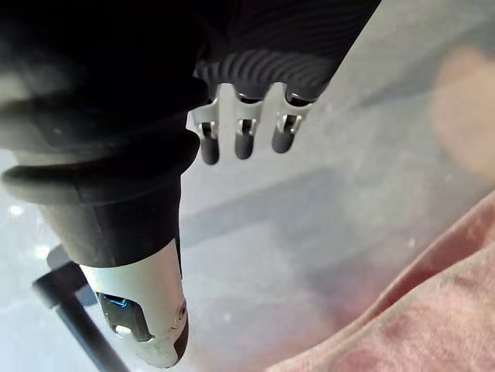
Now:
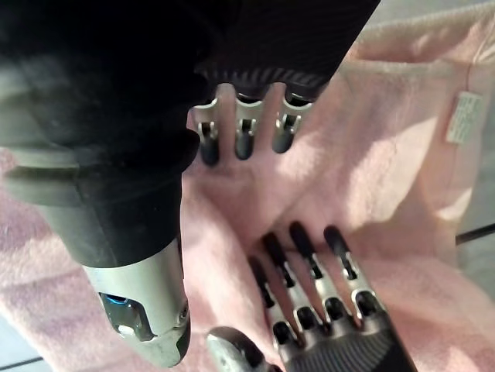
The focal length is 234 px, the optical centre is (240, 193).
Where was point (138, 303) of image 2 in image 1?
on the gripper
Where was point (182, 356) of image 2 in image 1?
on the gripper
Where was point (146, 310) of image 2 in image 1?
on the gripper
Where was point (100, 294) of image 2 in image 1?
on the gripper
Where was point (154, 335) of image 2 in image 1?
on the gripper
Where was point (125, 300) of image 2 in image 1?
on the gripper
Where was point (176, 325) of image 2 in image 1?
on the gripper
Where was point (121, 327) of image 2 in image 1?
on the gripper
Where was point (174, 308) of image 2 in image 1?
on the gripper
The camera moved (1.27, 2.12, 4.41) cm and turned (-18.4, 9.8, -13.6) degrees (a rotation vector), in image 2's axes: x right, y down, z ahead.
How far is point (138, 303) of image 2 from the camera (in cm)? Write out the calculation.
In image 1: it moves with the camera, so can't triangulate
Depth by eye ≈ 8.0 cm
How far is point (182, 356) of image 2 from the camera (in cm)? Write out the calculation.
In image 1: it moves with the camera, so can't triangulate
Depth by eye ≈ 10.8 cm
